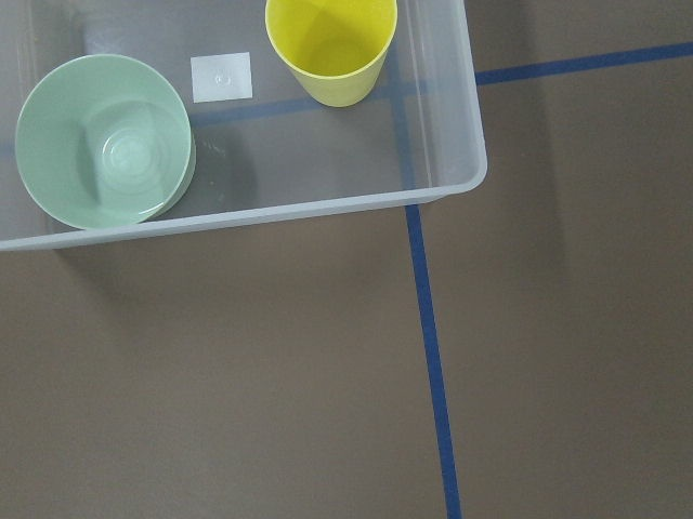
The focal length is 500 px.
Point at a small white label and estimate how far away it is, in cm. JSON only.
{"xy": [222, 78], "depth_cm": 37.6}
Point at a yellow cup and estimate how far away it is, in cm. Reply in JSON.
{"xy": [332, 42], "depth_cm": 37.0}
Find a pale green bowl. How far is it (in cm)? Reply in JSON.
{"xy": [106, 145], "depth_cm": 37.5}
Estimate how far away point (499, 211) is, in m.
0.365
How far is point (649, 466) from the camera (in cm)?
35.7
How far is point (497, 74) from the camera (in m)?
0.368
